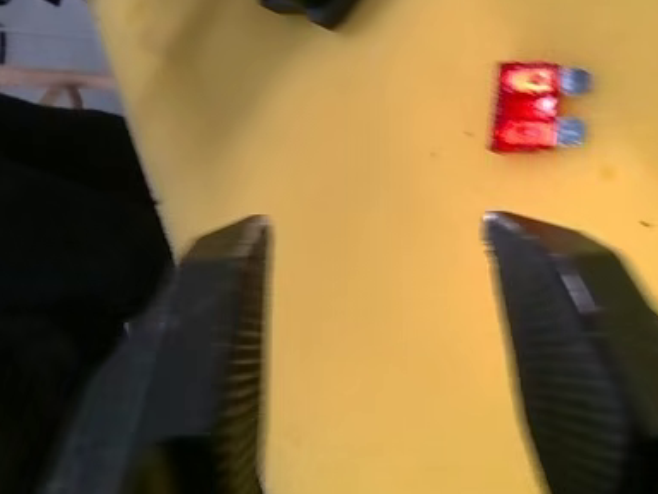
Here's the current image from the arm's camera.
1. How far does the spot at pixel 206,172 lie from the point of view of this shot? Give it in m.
About 0.221 m
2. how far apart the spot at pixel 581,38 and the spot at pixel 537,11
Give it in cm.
About 1.3 cm
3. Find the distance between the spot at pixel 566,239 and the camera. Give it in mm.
About 82 mm
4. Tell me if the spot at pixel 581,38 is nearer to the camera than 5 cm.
No
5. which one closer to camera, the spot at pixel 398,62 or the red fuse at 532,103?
The red fuse at 532,103
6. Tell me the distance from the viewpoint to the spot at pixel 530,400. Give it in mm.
About 85 mm
